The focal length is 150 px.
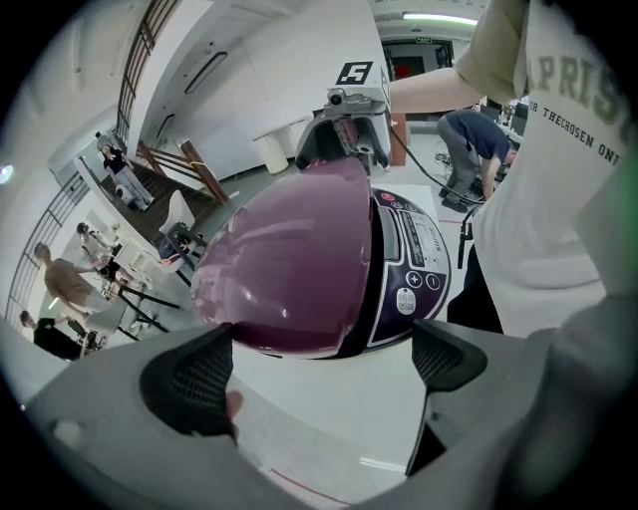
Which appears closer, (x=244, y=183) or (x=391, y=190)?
(x=391, y=190)

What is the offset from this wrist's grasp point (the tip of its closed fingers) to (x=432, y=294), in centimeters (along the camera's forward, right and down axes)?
(0.1, 8.8, -1.6)

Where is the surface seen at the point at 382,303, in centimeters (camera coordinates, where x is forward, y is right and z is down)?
(10.8, 4.7, 4.1)

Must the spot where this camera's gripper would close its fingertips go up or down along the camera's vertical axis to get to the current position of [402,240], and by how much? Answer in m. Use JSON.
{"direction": "up", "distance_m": 0.064}

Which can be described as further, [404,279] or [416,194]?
[416,194]

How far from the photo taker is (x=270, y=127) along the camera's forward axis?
7.527 ft

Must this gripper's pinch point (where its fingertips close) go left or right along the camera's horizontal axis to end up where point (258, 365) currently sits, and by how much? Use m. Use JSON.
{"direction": "left", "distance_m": 0.155}

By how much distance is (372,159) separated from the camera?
6.589ft

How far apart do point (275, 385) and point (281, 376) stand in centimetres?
2.8

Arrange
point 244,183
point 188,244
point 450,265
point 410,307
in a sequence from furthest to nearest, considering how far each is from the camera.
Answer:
point 244,183
point 188,244
point 450,265
point 410,307

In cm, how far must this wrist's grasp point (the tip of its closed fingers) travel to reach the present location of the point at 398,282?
6.3

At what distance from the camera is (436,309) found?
0.106 metres

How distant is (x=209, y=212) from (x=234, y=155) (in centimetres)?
165.7

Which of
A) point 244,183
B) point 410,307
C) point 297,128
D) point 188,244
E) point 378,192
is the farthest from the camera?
point 244,183

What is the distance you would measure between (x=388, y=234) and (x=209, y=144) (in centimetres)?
477.4

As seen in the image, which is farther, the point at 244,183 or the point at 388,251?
the point at 244,183

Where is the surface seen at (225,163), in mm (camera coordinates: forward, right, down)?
(3248, -2505, -2301)

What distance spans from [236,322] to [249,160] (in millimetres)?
4001

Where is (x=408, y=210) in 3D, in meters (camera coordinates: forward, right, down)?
(0.172, 0.111, -0.051)

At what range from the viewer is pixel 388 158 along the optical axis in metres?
0.159

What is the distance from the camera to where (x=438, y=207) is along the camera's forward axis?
136.9 cm

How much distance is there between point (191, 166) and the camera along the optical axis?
194.6cm

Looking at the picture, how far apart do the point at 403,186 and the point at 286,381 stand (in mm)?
739

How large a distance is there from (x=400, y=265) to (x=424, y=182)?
7.438 ft

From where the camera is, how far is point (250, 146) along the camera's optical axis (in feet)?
8.945

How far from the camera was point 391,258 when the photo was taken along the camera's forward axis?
0.414 feet

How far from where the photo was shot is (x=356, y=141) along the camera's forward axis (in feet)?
0.792
